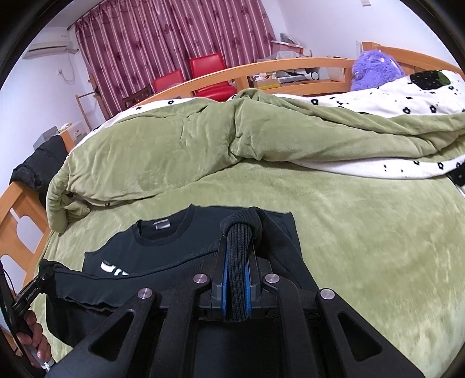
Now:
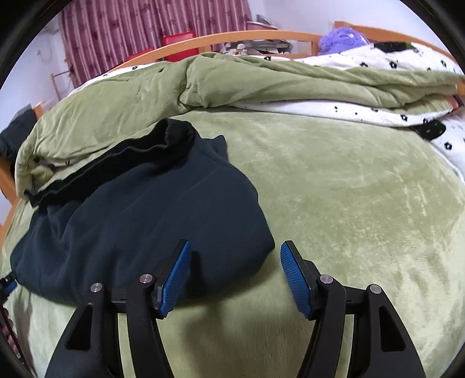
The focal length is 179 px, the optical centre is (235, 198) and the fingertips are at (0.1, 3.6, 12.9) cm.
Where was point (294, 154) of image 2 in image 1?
[355, 235]
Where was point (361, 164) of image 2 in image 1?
[406, 239]
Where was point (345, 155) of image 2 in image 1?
[394, 231]
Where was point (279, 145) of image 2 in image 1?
[342, 224]
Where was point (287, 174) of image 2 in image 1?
[351, 259]
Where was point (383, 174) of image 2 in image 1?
[422, 246]
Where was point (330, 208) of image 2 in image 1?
[380, 291]
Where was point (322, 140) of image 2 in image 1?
[376, 212]
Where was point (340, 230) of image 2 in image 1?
[385, 308]
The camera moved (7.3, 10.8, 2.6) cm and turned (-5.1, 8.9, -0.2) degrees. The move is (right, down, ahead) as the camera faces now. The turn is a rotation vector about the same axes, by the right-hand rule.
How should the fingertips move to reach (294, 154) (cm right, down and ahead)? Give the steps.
In image 1: (355, 235)
Lens distortion: too large to triangulate
Estimated depth ≈ 26.4 cm
Right of the camera ≈ 9.2 cm
Down from the camera ≈ -6.8 cm
From the fingertips = (right, down, depth) − fingertips = (9.2, -6.8, 26.4) − (0.1, 3.6, 12.9) = (9.1, -10.4, 13.5) cm
Between the fingers? no
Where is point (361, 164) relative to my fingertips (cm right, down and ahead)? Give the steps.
In image 1: (406, 239)
Lens distortion: too large to triangulate
Estimated depth ≈ 23.1 cm
Right of the camera ≈ 20.0 cm
Down from the camera ≈ -5.3 cm
From the fingertips = (right, down, depth) − fingertips = (20.0, -5.3, 23.1) − (0.1, 3.6, 12.9) = (19.9, -8.9, 10.2) cm
Between the fingers? no
